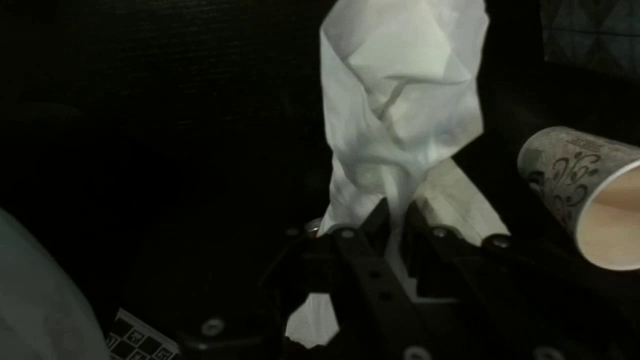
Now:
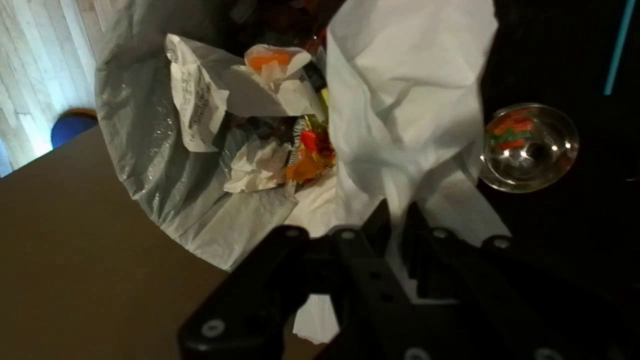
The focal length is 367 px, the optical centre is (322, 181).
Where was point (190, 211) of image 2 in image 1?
out of view
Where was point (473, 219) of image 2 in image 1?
moved
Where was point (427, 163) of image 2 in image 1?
moved
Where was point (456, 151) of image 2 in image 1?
moved
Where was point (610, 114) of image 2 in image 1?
hidden
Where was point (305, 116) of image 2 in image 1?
out of view
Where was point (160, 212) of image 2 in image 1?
out of view
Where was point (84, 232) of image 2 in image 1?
out of view
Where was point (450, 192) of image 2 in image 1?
moved
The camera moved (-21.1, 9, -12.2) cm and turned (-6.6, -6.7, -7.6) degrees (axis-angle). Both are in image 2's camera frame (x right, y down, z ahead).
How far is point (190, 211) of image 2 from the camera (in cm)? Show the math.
Match in image 1: out of view, so can't triangulate
Depth ≈ 33.5 cm
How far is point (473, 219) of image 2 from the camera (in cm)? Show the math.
Match in image 1: it moved, so can't triangulate
Depth ≈ 16.8 cm
